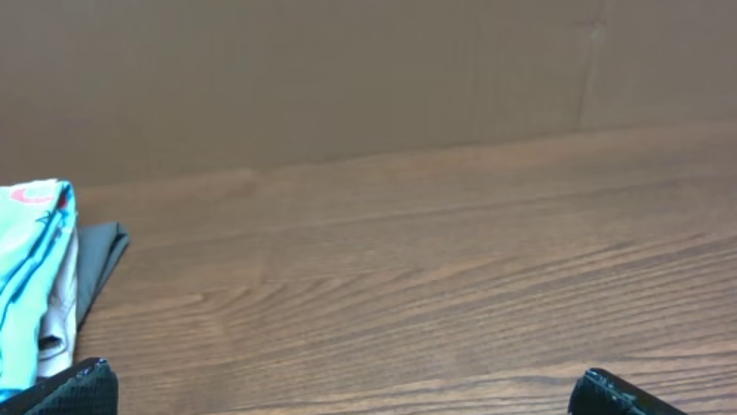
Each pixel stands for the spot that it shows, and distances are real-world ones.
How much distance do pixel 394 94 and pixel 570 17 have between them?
0.734 feet

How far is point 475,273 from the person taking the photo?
39.9cm

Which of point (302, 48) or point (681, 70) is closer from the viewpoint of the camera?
point (302, 48)

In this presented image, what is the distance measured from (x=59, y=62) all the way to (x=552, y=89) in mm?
581

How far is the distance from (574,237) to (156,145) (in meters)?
0.474

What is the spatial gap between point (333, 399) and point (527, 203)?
29.7cm

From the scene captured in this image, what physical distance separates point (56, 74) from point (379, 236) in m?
0.400

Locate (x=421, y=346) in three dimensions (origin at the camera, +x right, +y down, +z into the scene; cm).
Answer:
(3.6, 9.5, 32.9)

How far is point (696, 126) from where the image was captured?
0.652 metres

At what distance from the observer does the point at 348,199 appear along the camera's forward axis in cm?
52.4

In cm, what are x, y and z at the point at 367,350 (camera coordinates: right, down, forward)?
(-0.1, 9.8, 32.8)

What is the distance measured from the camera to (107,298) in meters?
0.391

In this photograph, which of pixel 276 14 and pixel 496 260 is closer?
pixel 496 260

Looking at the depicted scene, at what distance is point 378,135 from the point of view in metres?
0.614

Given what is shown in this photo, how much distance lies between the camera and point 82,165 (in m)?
0.571

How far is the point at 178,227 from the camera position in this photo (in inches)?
19.20

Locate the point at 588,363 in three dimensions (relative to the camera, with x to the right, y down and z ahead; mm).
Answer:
(141, 100, 311)

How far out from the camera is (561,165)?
0.571 metres

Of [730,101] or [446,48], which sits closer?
[446,48]

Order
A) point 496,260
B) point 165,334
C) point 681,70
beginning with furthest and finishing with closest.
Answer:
point 681,70
point 496,260
point 165,334

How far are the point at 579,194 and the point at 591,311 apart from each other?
0.605ft

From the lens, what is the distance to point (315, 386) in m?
0.303

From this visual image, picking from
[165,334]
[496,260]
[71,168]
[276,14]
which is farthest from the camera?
[71,168]
